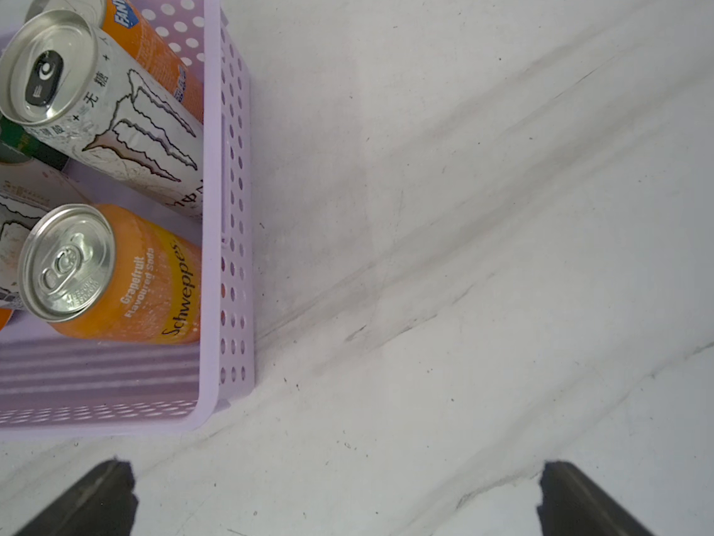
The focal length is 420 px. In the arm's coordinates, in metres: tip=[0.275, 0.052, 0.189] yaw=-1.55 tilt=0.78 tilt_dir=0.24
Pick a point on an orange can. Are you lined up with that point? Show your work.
Orange can: at (107, 273)
Spot straight below the gripper: (400, 418)
Offset right in the picture ≈ -0.124 m
Offset up in the picture ≈ 0.065 m
Picture right, in the arm's axes = (cos(yaw), sin(yaw)) = (cos(-1.55), sin(-1.55)) = (0.021, -1.000)
Picture up, in the arm's axes = (-sin(yaw), cos(yaw)) = (1.000, 0.021)
Move = offset right × picture right + offset up × picture up = -0.124 × (0.021, -1.000) + 0.065 × (1.000, 0.021) = (0.062, 0.125) m
Target = tip + move = (0.275, 0.052) + (0.062, 0.125) = (0.337, 0.177) m
Distance to move = √(0.062² + 0.125²) = 0.140 m
Lined up (within 0.02 m)? 0.140 ≥ 0.02, so no
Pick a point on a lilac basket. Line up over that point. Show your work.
Lilac basket: at (35, 383)
Spot straight below the gripper: (400, 418)
Offset right in the picture ≈ -0.275 m
Offset up in the picture ≈ 0.017 m
Picture right, in the arm's axes = (cos(yaw), sin(yaw)) = (cos(-1.55), sin(-1.55)) = (0.021, -1.000)
Picture up, in the arm's axes = (-sin(yaw), cos(yaw)) = (1.000, 0.021)
Move = offset right × picture right + offset up × picture up = -0.275 × (0.021, -1.000) + 0.017 × (1.000, 0.021) = (0.011, 0.275) m
Target = tip + move = (0.275, 0.052) + (0.011, 0.275) = (0.286, 0.327) m
Distance to move = √(0.011² + 0.275²) = 0.275 m
Lined up already (within 0.02 m)? 0.275 ≥ 0.02, so no
